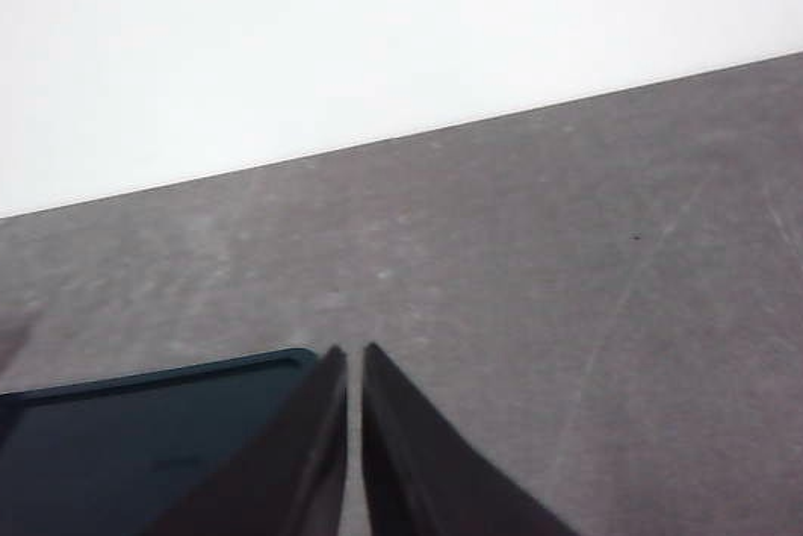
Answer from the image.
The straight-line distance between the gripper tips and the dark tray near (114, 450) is 14 inches.
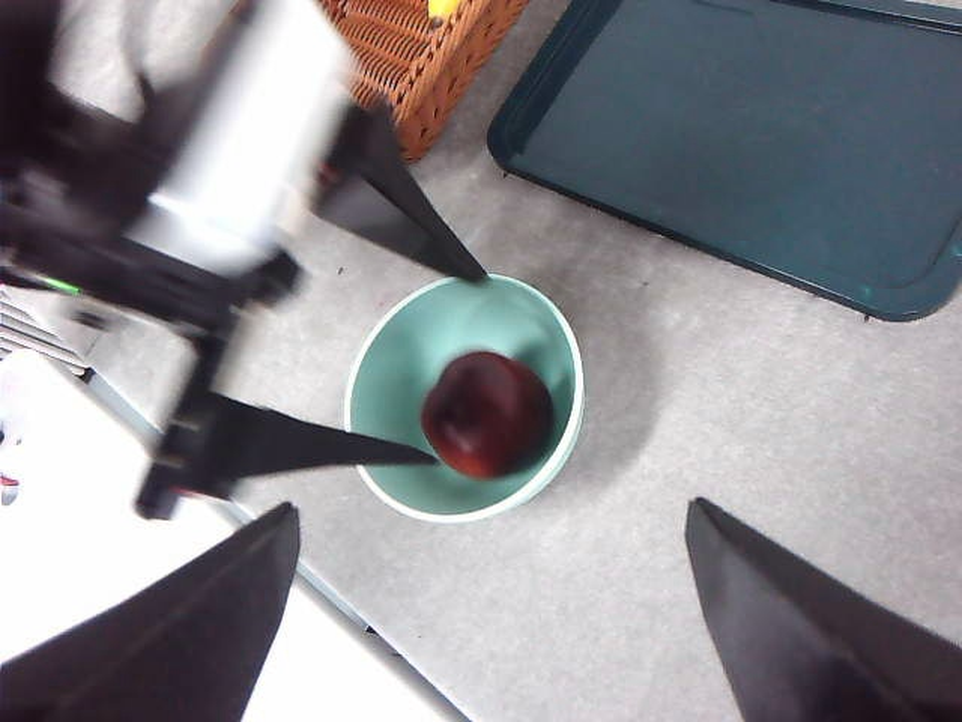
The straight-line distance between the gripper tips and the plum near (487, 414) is 7 inches.
